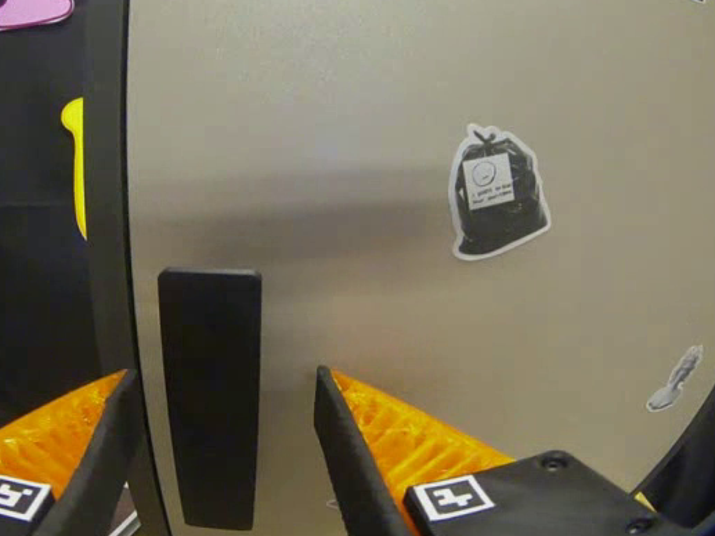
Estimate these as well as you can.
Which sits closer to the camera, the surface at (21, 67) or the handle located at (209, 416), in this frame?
The handle located at (209, 416).
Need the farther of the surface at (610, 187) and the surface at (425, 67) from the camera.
The surface at (610, 187).
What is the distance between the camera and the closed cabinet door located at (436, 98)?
14.1cm.
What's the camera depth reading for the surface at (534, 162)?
15.3cm.
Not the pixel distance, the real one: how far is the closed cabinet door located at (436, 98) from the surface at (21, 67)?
74.0cm.
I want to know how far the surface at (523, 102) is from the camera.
14.7cm.
